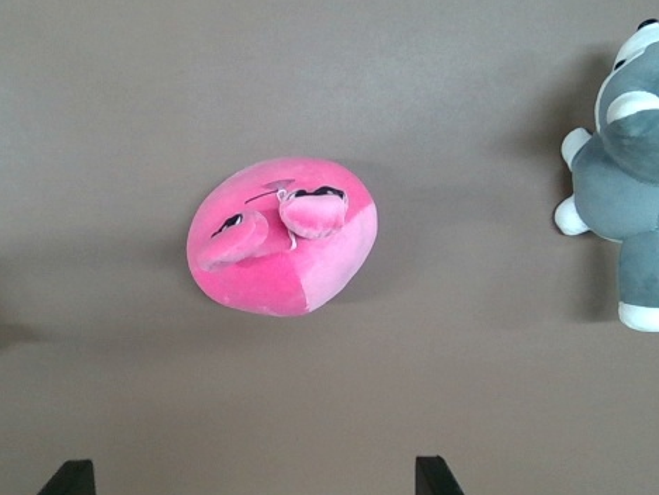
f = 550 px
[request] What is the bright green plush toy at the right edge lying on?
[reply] The plush toy at the right edge is grey and white, not bright green, and it lies on a plain greyish-brown surface.
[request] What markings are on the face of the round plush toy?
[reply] It has dark eye markings that are partly covered by its paws.
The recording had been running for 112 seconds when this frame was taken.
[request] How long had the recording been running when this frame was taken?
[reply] It had been running for 112 seconds.
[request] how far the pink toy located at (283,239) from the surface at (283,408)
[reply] 0.280 m.
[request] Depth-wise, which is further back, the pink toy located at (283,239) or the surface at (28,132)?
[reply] The surface at (28,132).
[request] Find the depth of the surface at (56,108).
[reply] 0.571 m.
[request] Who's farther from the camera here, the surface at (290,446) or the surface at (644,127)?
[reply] The surface at (290,446).
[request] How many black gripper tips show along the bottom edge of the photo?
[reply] Two
